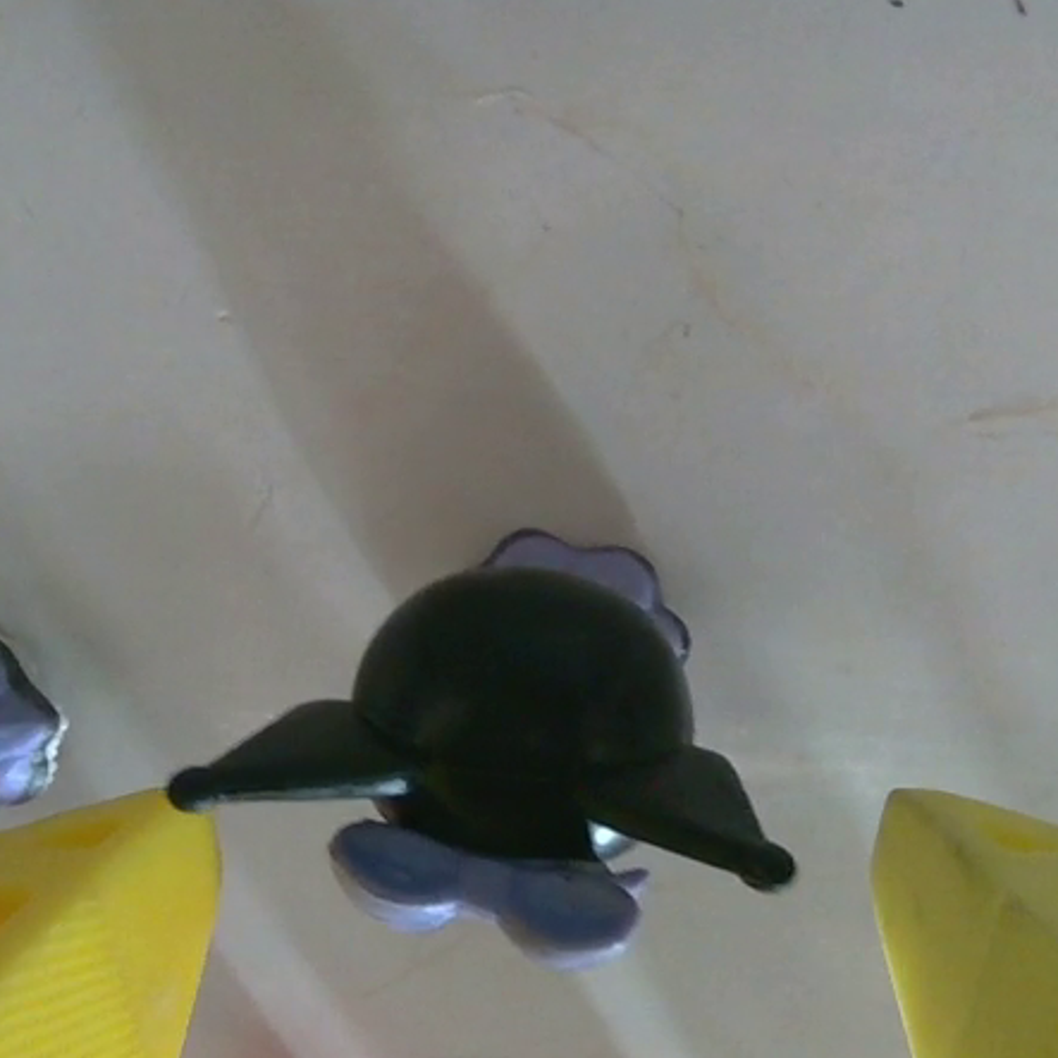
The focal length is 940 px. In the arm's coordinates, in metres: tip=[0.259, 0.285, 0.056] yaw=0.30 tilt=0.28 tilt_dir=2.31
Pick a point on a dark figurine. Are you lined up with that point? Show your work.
Dark figurine: pixel (524, 732)
Spot straight below the gripper: (548, 839)
Gap right in the picture ≈ -0.002 m
Gap up in the picture ≈ 0.013 m
Picture right, in the arm's axes = (cos(yaw), sin(yaw)) = (cos(0.30), sin(0.30)) = (0.955, 0.296)
Picture up, in the arm's axes = (-sin(yaw), cos(yaw)) = (-0.296, 0.955)
Move = gap right × picture right + gap up × picture up = -0.002 × (0.955, 0.296) + 0.013 × (-0.296, 0.955) = (-0.006, 0.012) m
Target = tip + move = (0.259, 0.285) + (-0.006, 0.012) = (0.253, 0.297) m
Length of the move = √((-0.006)² + 0.012²) = 0.013 m
Lined up (within 0.02 m)? 0.013 < 0.02, so yes
